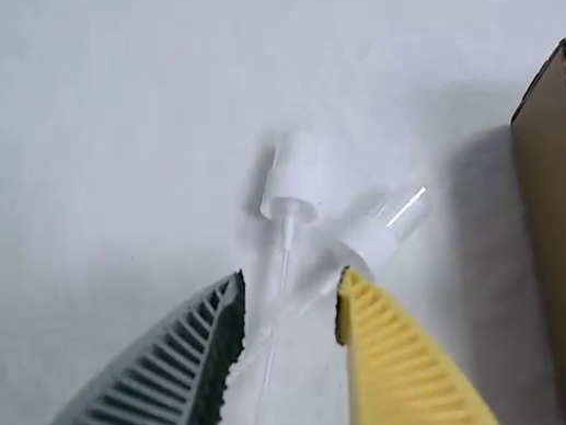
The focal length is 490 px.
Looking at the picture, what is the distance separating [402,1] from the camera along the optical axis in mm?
312

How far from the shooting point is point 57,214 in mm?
263

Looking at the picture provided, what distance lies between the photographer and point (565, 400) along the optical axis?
0.209 m

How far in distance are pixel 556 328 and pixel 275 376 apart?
124 mm

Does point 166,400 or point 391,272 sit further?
point 391,272

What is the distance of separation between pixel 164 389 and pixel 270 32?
0.265m

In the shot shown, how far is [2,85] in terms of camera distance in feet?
1.035

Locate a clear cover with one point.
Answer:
(384,225)

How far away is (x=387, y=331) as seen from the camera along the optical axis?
0.111 metres

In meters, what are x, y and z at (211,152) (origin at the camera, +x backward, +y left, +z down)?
(-0.273, 0.039, -0.033)

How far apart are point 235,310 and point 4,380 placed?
157mm

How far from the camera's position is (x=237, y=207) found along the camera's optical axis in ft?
0.833

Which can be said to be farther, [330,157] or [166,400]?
[330,157]

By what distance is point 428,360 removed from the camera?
101 millimetres

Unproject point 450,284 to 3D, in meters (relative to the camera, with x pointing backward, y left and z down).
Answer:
(-0.234, -0.079, 0.034)

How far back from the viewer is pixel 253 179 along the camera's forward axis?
263 mm

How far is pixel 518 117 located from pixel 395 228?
0.096 meters
